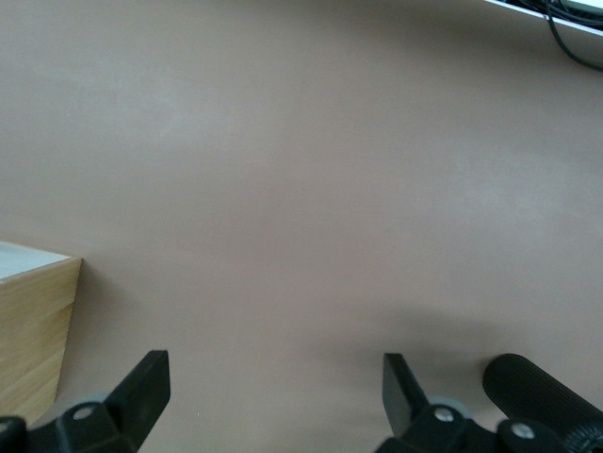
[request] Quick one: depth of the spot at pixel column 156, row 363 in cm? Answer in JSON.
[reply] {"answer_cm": 13.9}
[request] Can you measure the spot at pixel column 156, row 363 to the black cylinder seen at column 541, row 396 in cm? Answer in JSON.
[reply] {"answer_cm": 55.7}
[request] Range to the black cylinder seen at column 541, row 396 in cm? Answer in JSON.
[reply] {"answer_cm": 49.9}
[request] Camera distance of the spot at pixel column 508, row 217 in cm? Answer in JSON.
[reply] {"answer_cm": 59.5}
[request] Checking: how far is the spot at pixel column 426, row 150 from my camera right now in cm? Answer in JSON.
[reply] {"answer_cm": 57.8}
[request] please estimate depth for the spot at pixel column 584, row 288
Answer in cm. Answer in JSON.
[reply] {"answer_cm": 61.2}
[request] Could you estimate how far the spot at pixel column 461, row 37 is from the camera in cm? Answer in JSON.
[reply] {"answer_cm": 56.2}
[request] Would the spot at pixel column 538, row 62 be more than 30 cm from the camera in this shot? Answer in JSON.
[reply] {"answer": true}
